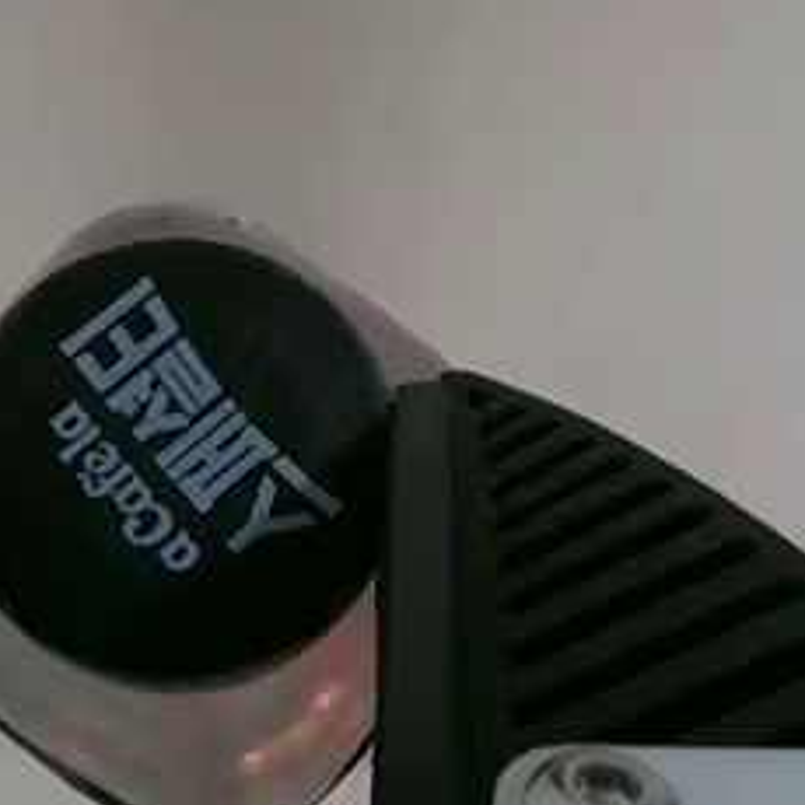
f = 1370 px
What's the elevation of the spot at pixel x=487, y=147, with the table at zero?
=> It's 0.0 inches up.
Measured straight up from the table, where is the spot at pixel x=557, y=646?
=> It's 9.5 inches up.
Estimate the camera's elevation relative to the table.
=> It's 13.2 inches up.
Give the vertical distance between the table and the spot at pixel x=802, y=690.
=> It's 9.8 inches up.
